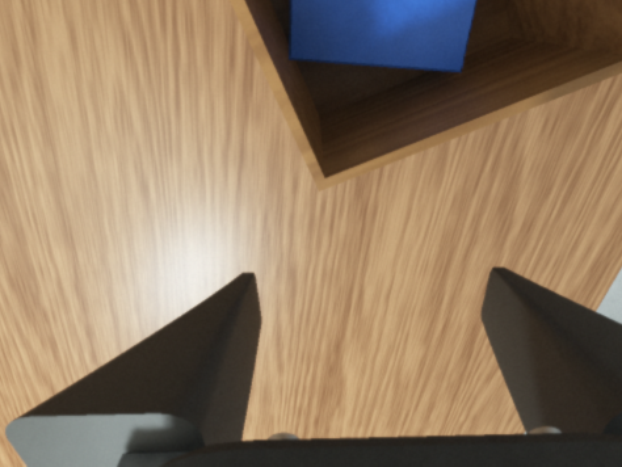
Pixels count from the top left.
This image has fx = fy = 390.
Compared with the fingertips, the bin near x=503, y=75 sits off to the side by 5.4 cm to the right.
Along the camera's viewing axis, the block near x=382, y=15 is 14.5 cm out.
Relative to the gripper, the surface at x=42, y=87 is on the left.
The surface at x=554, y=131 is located 16.8 cm from the end effector's fingertips.
